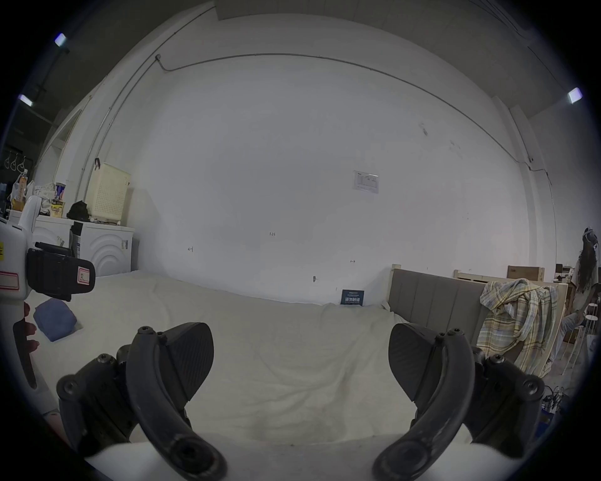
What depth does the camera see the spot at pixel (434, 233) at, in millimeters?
1330 millimeters
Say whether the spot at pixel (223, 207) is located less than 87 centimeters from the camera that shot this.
no
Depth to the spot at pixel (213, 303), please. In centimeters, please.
88.3 centimeters
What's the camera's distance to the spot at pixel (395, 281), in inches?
45.6 inches
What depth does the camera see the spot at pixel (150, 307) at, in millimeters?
582 millimeters
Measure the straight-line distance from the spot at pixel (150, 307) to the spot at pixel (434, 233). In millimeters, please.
2091 millimeters
